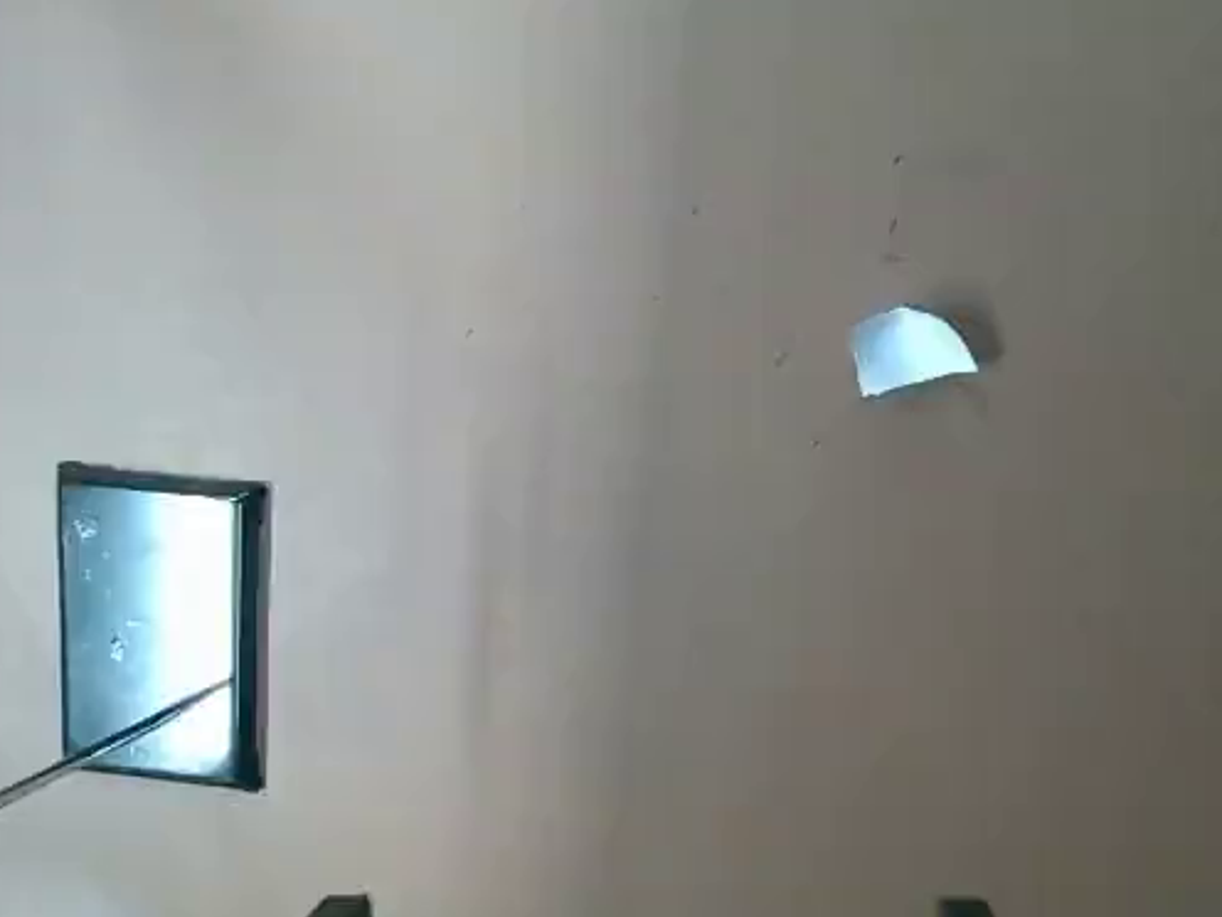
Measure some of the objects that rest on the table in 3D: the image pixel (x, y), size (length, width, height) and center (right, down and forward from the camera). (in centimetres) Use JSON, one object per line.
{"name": "white paper scrap", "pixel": [900, 346], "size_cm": [6.3, 4.6, 2.4], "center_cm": [17.6, -6.7, 56.1]}

